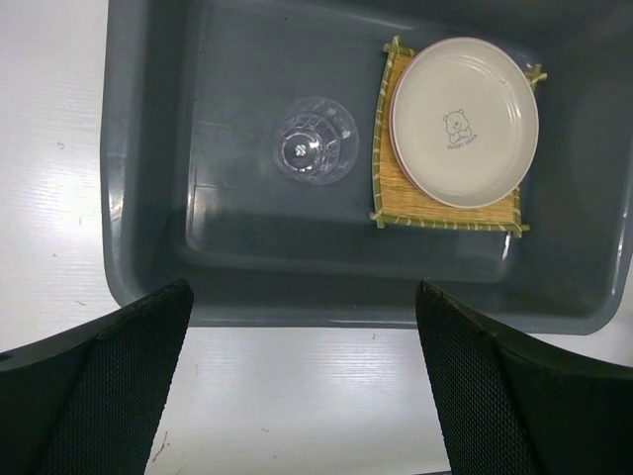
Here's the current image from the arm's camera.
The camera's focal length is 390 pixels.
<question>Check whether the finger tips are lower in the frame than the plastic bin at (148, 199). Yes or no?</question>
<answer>Yes.</answer>
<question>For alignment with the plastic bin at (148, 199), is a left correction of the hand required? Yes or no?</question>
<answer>yes</answer>
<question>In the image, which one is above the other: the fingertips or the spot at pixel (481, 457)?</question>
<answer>The fingertips appear above the spot at pixel (481, 457) in the image.</answer>
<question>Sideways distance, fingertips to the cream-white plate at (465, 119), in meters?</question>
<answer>Estimate: 0.186 meters right.</answer>
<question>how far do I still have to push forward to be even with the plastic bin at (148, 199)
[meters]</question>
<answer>About 0.153 meters, forward only.</answer>
